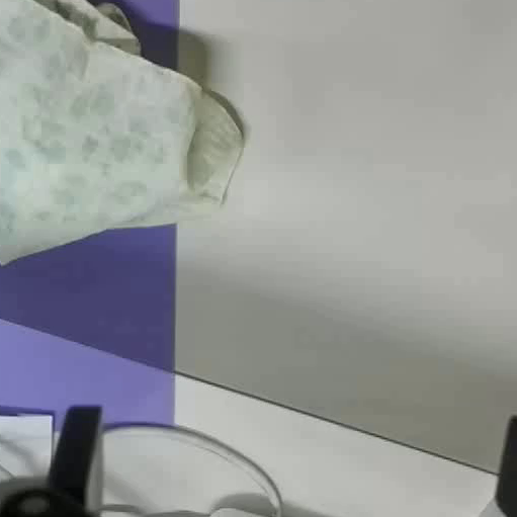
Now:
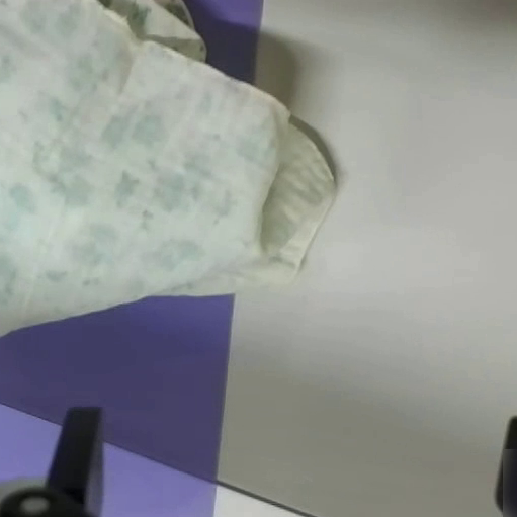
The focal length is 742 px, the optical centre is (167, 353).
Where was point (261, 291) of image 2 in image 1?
[195, 220]
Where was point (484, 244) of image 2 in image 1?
[355, 175]
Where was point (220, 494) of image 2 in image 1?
[178, 381]
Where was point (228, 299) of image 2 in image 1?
[171, 228]
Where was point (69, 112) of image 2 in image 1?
[46, 96]
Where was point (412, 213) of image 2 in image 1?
[300, 155]
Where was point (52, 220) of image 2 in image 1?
[38, 173]
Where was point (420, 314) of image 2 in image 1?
[314, 230]
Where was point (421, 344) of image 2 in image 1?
[317, 253]
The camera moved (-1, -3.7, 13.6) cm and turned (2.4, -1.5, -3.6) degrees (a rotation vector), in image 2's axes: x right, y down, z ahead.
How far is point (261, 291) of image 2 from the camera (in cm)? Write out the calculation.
Match in image 1: (195, 220)
Lens distortion: small
Corrected for the turn = (195, 220) rotated by (-2.4, 1.5, 3.6) degrees = (222, 254)
Shift in x = 222 − 261 = -39 px
Pixels from centre = 222 − 167 = 55 px
Depth = (focal length × move right − pixels from centre × move ahead) ÷ shift = (742 × (-1) − 55 × 13.6) ÷ (-39) = (-742 − 748) ÷ (-39) = -1490 ÷ (-39) = 38.2 cm
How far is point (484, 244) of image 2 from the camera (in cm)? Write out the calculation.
Match in image 1: (355, 175)
Lens distortion: small
Corrected for the turn = (355, 175) rotated by (-2.4, 1.5, 3.6) degrees = (384, 219)
Shift in x = 384 − 484 = -100 px
Pixels from centre = 384 − 167 = 217 px
Depth = (focal length × move right − pixels from centre × move ahead) ÷ shift = (742 × (-1) − 217 × 13.6) ÷ (-100) = (-742 − 2951.2) ÷ (-100) = -3693.2 ÷ (-100) = 36.9 cm
